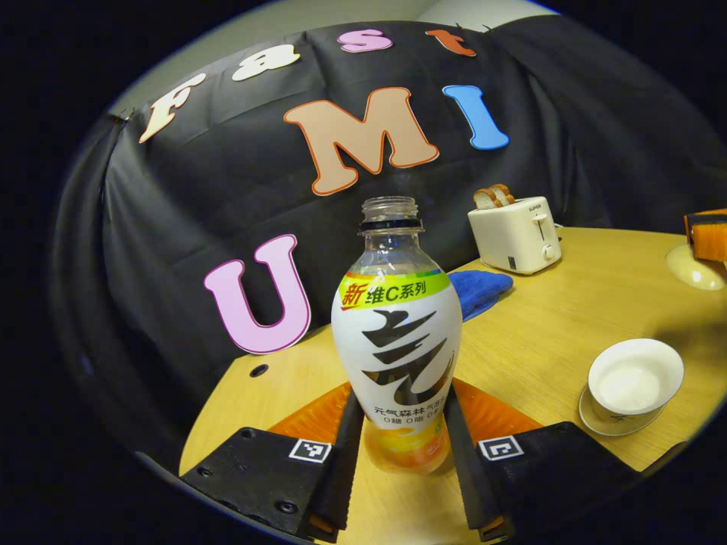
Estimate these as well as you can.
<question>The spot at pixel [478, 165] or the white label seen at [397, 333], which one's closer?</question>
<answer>The white label seen at [397, 333].</answer>
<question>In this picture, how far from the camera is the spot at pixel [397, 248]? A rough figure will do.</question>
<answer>9 centimetres.</answer>
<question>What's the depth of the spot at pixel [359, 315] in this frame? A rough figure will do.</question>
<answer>8 centimetres.</answer>
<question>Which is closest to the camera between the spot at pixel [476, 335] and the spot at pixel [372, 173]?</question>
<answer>The spot at pixel [476, 335].</answer>
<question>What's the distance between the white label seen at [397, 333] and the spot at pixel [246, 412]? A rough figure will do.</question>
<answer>39 centimetres.</answer>
